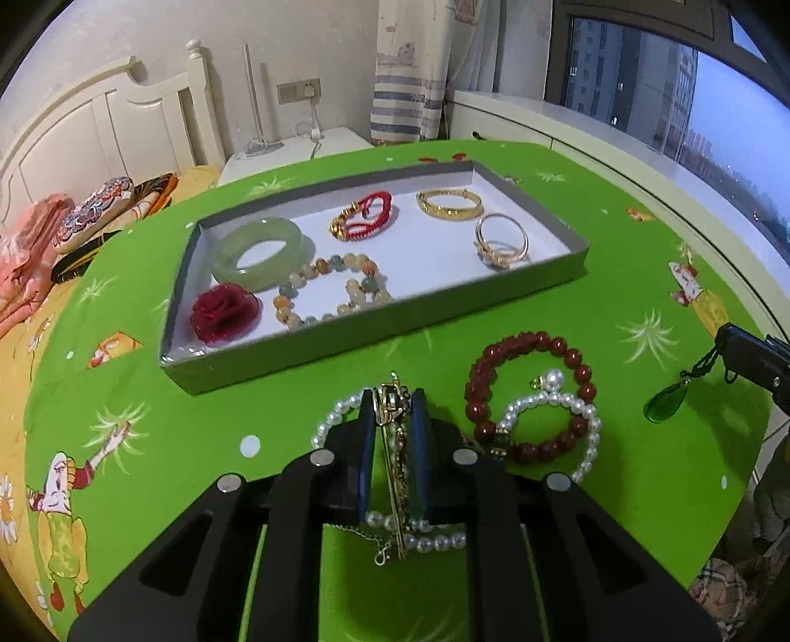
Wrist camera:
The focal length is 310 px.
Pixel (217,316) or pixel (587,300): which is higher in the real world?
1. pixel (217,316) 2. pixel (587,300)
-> 1
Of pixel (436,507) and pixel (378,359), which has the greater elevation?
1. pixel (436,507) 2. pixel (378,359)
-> 1
